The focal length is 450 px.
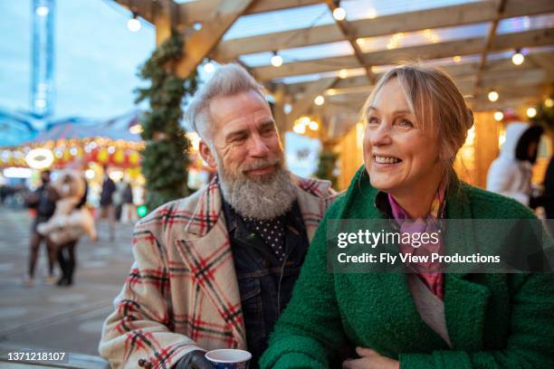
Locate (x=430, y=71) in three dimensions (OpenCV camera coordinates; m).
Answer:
(0.43, -0.32, 1.27)

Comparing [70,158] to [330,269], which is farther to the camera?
[70,158]

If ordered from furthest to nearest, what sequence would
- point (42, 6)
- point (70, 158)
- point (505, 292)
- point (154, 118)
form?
1. point (42, 6)
2. point (70, 158)
3. point (154, 118)
4. point (505, 292)

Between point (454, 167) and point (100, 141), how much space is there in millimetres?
14276

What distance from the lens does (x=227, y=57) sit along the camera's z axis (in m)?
7.16

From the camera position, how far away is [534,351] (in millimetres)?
1170

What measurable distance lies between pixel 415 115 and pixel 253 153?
2.52 ft

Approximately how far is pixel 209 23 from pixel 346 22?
87.3 inches

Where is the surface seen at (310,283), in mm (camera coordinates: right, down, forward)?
(109, 326, 1479)

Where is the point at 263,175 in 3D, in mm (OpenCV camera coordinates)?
(-55, -36, 1868)

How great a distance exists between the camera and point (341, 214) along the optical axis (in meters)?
1.51

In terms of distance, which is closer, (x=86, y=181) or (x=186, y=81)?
(x=186, y=81)

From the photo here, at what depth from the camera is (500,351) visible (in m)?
1.22

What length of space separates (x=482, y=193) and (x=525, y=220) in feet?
0.47

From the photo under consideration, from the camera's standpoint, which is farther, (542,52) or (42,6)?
(42,6)

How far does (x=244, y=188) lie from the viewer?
1.83m

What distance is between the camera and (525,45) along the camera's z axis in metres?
6.86

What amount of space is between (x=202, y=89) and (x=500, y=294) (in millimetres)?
1382

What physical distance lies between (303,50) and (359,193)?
6.72 m

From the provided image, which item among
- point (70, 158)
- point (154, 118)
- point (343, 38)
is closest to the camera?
point (154, 118)

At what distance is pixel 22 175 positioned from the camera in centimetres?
4000

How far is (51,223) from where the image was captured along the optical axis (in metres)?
6.48

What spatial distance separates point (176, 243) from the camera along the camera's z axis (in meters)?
1.71
